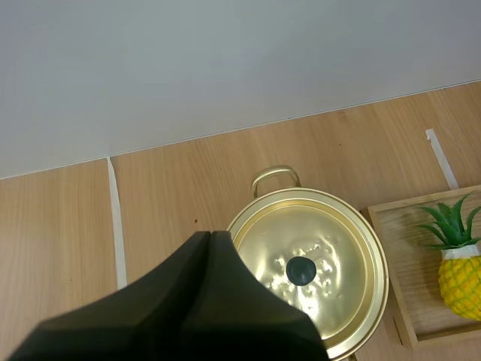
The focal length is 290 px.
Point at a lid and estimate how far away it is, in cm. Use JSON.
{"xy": [331, 249], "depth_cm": 29.8}
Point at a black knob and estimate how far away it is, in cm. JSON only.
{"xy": [301, 270], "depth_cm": 26.8}
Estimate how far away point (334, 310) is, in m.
0.282
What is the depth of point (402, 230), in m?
0.363
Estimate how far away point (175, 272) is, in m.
0.084
